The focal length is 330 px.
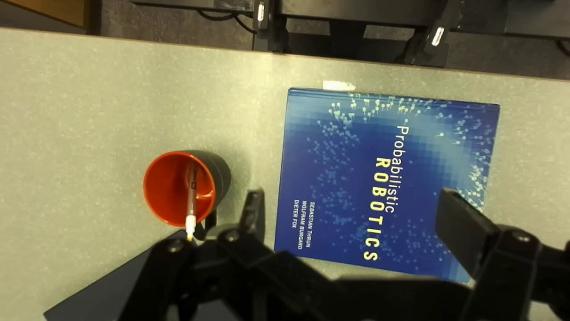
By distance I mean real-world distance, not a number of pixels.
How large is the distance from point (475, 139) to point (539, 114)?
92 mm

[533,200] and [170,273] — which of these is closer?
[170,273]

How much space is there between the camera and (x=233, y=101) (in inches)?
17.32

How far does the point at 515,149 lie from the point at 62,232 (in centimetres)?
64.7

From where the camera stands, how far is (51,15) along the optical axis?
104.5 centimetres

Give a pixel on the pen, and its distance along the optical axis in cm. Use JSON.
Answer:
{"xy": [191, 201], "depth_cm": 38.7}

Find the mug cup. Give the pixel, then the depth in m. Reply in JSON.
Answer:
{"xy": [162, 192], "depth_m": 0.409}

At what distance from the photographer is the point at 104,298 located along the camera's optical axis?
48.9cm

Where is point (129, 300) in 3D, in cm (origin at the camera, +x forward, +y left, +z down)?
(8.6, 4.1, 3.7)

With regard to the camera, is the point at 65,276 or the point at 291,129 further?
the point at 65,276

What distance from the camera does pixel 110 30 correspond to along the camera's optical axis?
4.084 ft

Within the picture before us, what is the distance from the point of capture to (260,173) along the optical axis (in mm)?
446

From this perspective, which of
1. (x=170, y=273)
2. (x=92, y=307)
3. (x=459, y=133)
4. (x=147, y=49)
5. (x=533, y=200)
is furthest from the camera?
(x=92, y=307)

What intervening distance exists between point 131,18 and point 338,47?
85.4cm

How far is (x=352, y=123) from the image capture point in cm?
38.2

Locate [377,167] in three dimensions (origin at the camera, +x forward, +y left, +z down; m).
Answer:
(0.383, -0.107, 0.007)

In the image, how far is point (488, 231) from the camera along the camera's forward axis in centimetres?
12.3

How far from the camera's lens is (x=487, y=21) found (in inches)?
14.00

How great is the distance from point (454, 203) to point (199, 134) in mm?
371
